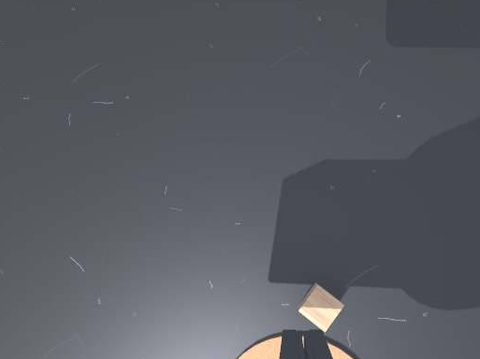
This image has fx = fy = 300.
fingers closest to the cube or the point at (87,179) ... the cube
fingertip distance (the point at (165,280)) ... 11 centimeters
